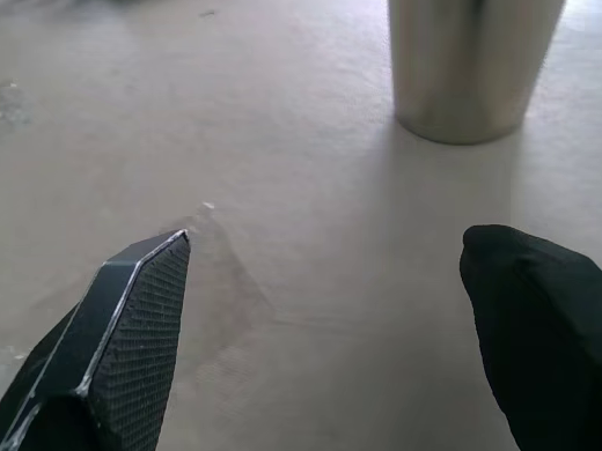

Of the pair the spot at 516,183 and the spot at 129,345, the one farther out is the spot at 516,183.
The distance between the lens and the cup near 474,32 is 0.129 meters.
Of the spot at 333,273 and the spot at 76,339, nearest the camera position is the spot at 76,339.
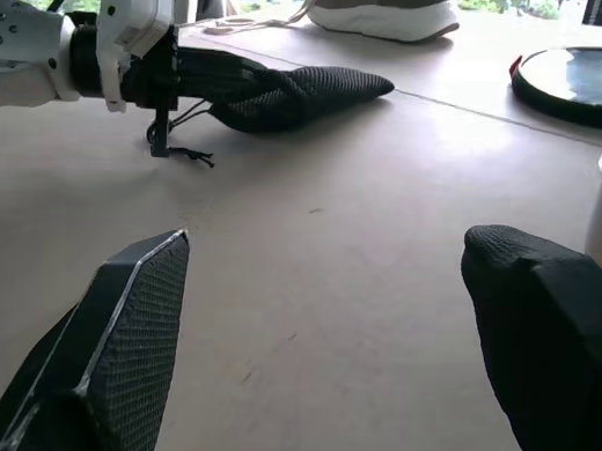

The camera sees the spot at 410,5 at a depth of 0.551 meters.
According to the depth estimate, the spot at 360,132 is 0.364 meters from the camera.
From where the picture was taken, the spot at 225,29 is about 0.666 meters away.
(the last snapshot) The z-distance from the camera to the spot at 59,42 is 0.290 meters.
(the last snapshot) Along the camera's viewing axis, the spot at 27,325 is 0.205 meters out.
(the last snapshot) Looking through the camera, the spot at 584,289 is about 0.067 meters away.
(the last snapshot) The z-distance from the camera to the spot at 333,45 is 0.577 meters.
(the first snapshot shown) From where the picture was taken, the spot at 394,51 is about 0.154 meters away.
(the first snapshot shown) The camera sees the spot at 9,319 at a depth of 0.130 meters.
